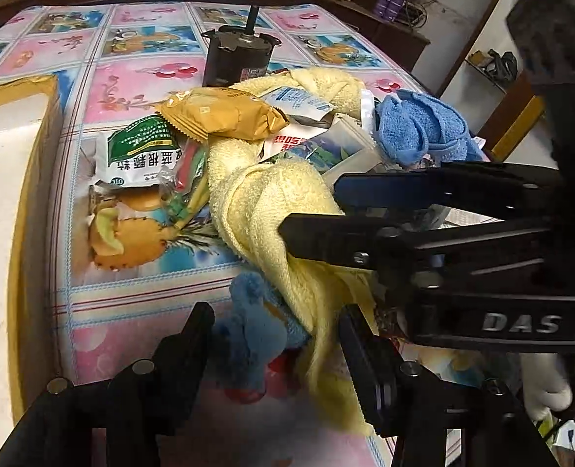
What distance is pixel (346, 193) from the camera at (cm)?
16.3
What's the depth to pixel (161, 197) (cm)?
16.1
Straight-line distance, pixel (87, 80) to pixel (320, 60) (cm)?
32.1
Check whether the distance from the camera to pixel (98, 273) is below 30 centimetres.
yes
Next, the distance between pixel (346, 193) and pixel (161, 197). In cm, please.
10.4
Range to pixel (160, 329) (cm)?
13.1
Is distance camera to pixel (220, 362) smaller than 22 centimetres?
yes
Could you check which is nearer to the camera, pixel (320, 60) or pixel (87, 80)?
pixel (87, 80)
